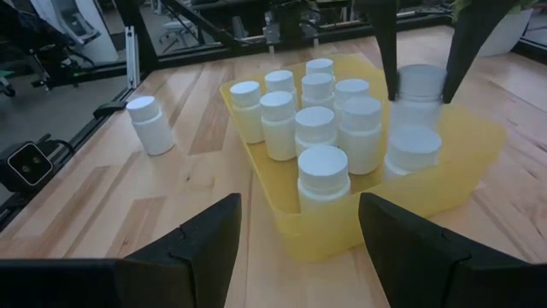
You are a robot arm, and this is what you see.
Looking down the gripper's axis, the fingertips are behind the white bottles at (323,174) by 3.0 inches.
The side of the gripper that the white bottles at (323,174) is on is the right.
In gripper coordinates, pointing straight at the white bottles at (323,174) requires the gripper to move down.
